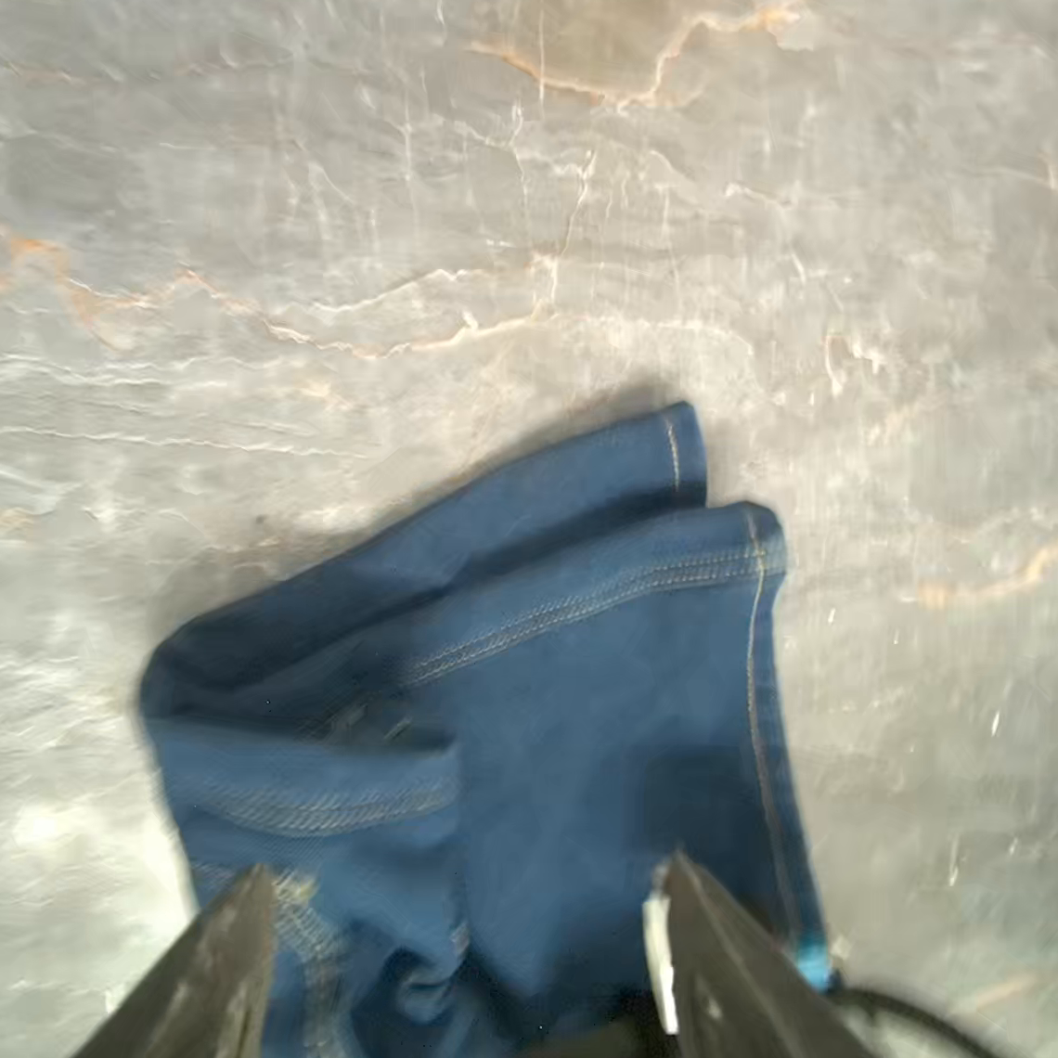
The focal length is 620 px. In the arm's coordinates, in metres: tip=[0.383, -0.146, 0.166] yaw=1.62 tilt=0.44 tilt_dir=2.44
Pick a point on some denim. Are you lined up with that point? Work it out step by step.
Denim: at (481, 716)
Spot straight below the gripper: (347, 611)
Gap right in the image ≈ 0.053 m
Gap up in the image ≈ -0.047 m
Image right, in the arm's axes = (cos(yaw), sin(yaw)) = (cos(1.62), sin(1.62)) = (-0.049, 0.999)
Image up, in the arm's axes = (-sin(yaw), cos(yaw)) = (-0.999, -0.049)
Move = gap right × image right + gap up × image up = 0.053 × (-0.049, 0.999) + (-0.047) × (-0.999, -0.049) = (0.044, 0.055) m
Goal = tip + move = (0.383, -0.146) + (0.044, 0.055) = (0.427, -0.091) m
Length of the move = √(0.044² + 0.055²) = 0.070 m
Lined up (within 0.02 m)? 0.070 ≥ 0.02, so no
